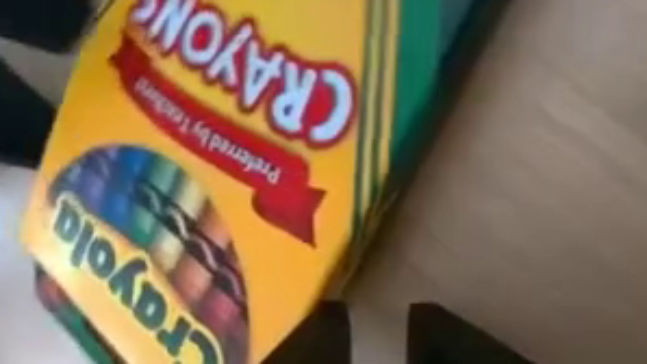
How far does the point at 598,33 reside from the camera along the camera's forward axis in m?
0.09

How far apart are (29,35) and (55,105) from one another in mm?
42

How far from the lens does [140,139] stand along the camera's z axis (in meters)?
0.12

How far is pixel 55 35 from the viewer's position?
0.385 feet

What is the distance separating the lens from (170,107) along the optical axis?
11.8 centimetres

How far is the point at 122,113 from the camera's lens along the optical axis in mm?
124

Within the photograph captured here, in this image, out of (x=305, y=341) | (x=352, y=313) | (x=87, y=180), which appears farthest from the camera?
(x=87, y=180)

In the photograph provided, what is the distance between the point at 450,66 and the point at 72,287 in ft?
0.27

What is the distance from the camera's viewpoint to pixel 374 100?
0.326 feet

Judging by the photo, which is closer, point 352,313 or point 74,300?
point 352,313

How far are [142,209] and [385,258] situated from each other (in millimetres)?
44

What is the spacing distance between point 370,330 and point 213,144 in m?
0.04

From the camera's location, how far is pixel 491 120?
0.318 feet

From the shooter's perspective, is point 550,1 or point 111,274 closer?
point 550,1

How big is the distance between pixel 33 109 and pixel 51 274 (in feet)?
0.14

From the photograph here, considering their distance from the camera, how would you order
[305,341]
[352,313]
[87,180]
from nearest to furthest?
[305,341] < [352,313] < [87,180]

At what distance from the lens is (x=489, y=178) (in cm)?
9.7

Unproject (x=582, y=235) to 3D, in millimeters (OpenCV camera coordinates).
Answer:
(33, 7, 91)

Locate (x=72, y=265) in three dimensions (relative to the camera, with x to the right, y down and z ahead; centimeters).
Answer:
(-4.7, 1.6, 13.1)

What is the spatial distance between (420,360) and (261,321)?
26 millimetres

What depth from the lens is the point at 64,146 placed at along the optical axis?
133 mm

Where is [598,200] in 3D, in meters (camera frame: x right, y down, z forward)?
(0.035, 0.002, 0.090)
